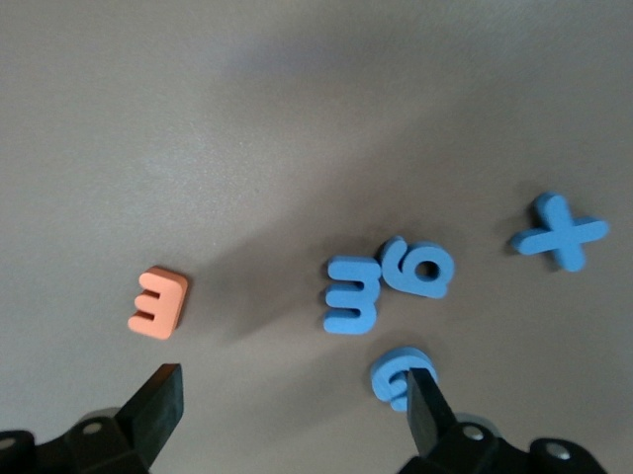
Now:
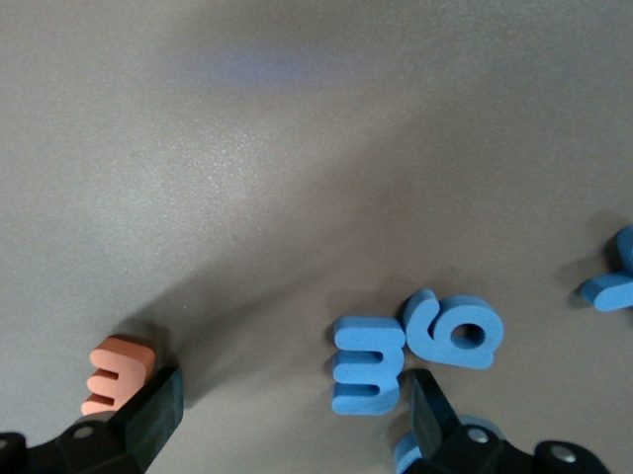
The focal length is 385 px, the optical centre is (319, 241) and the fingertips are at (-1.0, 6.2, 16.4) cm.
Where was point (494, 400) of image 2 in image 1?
[447, 326]
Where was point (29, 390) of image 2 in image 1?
[85, 310]
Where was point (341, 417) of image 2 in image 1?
[331, 336]
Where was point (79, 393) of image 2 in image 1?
[126, 312]
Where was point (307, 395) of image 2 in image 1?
[305, 318]
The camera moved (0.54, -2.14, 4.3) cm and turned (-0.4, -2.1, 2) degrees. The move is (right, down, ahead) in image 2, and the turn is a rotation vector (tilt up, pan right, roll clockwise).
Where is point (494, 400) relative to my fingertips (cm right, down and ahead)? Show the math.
Same point in image 1: (447, 326)
Lens distortion: small
With the camera's turn undone = (447, 326) rotated by (0.4, 2.1, -2) degrees = (466, 319)
Parallax in y = 319 - 400 = -81 px
Pixels from centre = 319 - 241 = 78 px
Depth = (focal length * move down - pixels from centre * move ahead) / parallax = (385 * (-2.14) - 78 * 4.3) / (-81) = (-823.9 - 335.4) / (-81) = -1159.3 / (-81) = 14.3 cm
Right of the camera = (x - centre x) * depth / focal length = (494 - 319) * 14.3 / 385 = 6.5 cm
Down from the camera = (y - centre y) * depth / focal length = (400 - 241) * 14.3 / 385 = 5.9 cm
From the fingertips = (right, down, depth) - fingertips = (6.5, 5.9, 14.3) - (-1.0, 6.2, 16.4) = (7.5, -0.3, -2.1) cm
Between the fingers? no
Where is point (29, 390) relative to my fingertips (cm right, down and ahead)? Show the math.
Same point in image 1: (85, 310)
Lens distortion: small
With the camera's turn undone = (85, 310) rotated by (0.4, 2.1, -2) degrees = (107, 314)
Parallax in x = 107 - 29 = 78 px
Pixels from centre = 107 - 319 = -212 px
Depth = (focal length * move right - pixels from centre * move ahead) / parallax = (385 * 0.54 - (-212) * 4.3) / 78 = (207.9 - (-911.6)) / 78 = 1119.5 / 78 = 14.4 cm
Right of the camera ~ -11.0 cm
Down from the camera ~ 5.7 cm
From the fingertips = (right, down, depth) - fingertips = (-11.0, 5.7, 14.4) - (-1.0, 6.2, 16.4) = (-10.0, -0.5, -2.0) cm
Between the fingers? no
